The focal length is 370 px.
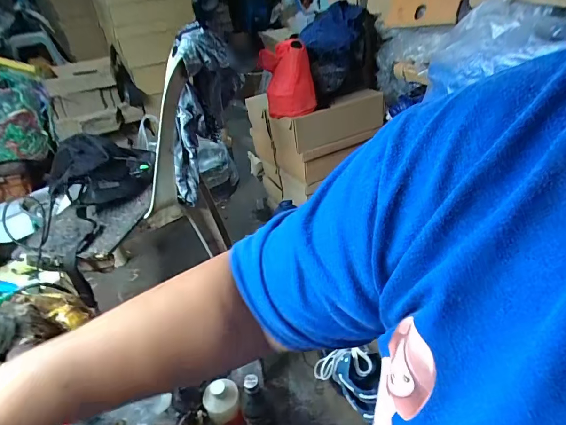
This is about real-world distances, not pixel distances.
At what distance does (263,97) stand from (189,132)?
1.486ft

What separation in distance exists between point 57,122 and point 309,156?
1.119 m

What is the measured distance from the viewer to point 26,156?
1530 millimetres

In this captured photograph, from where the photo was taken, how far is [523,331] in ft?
0.482

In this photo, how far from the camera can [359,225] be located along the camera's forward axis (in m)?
0.206

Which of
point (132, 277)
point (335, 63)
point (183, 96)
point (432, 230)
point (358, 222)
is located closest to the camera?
point (432, 230)

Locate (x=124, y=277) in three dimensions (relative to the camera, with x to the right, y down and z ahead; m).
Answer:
(-0.557, 0.227, 1.309)

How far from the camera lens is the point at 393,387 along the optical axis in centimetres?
18.4

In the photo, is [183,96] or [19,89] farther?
[19,89]

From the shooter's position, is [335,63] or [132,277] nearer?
[335,63]

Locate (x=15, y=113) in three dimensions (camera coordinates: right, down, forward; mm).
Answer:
(-1021, -380, 1422)

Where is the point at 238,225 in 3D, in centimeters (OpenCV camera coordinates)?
(-18.4, 5.3, 152.7)

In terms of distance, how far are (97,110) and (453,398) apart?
176.2cm

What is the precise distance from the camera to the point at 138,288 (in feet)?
4.286

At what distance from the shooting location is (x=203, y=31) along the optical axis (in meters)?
0.812

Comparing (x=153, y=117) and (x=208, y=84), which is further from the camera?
(x=153, y=117)

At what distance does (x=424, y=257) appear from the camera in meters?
0.177

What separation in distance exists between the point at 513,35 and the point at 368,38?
520 mm

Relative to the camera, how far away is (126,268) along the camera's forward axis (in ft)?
4.580

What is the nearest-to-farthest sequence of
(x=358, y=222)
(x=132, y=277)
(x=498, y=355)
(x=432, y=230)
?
(x=498, y=355) → (x=432, y=230) → (x=358, y=222) → (x=132, y=277)

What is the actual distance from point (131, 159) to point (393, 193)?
2.913 feet

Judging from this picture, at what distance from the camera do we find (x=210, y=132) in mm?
956

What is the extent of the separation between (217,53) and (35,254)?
0.593 metres
